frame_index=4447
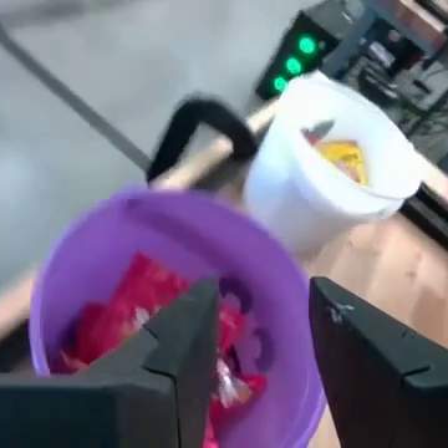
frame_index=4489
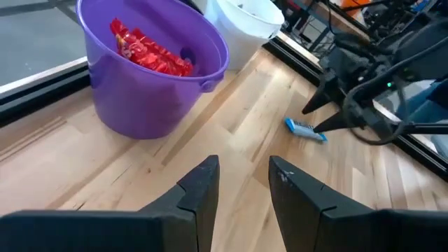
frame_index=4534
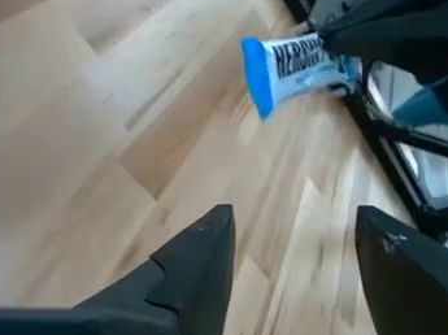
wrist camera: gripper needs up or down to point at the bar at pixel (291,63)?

up

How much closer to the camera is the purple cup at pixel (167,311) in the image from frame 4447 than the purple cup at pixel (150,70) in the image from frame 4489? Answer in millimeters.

98 mm

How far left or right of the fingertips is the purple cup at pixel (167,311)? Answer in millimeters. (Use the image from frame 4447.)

left 23 mm

